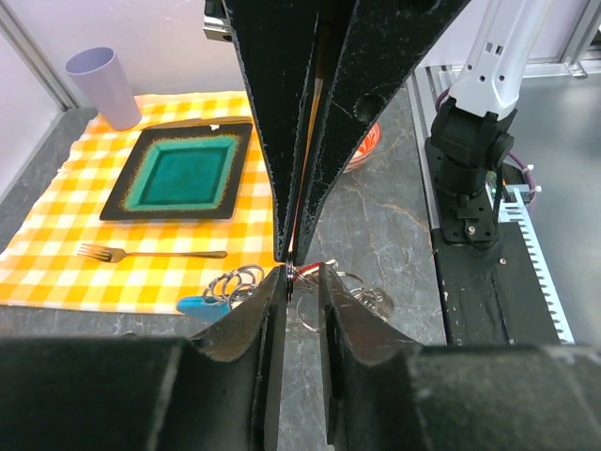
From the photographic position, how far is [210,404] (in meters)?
0.051

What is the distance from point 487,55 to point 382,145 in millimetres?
249

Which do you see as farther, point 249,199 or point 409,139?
point 409,139

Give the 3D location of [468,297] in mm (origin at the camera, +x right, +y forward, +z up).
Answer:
(193, 435, -84)

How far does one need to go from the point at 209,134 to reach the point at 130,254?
0.805 ft

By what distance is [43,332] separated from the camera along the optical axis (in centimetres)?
47.2

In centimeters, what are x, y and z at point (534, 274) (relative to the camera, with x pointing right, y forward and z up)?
(27.6, 43.9, -5.8)

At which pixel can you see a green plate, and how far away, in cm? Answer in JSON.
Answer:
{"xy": [178, 174], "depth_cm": 59.8}

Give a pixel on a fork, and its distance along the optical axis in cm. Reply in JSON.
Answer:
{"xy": [150, 253], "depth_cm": 52.0}

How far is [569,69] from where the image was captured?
66.1cm

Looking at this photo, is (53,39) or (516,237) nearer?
(516,237)

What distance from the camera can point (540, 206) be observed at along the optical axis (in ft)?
1.641

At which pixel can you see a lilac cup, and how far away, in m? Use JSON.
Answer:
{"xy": [103, 85], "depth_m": 0.621}

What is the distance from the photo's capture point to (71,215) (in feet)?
1.907

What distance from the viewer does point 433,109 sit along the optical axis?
0.640 metres

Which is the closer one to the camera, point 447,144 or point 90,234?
point 447,144

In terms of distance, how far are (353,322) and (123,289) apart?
47.7cm

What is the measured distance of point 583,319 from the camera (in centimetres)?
40.7

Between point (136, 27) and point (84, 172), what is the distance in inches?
11.23

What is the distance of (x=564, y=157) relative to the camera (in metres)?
0.546
